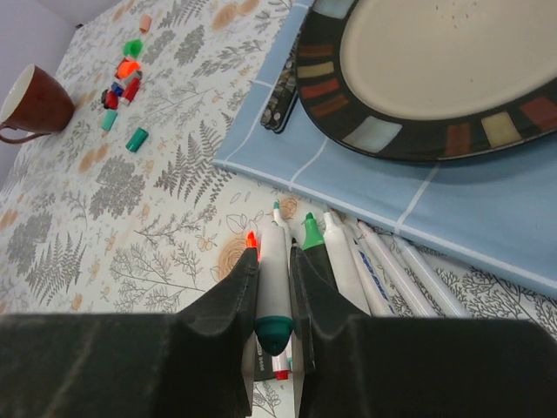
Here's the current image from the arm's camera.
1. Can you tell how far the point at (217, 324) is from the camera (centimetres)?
The point at (217, 324) sits about 7.0 cm away.
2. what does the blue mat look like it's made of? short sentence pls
It looks like it's made of fabric.
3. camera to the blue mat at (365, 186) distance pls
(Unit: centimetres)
The depth is 20.8 cm.
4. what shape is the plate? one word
Round
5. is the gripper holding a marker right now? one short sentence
Yes, there's a marker between the gripper fingers.
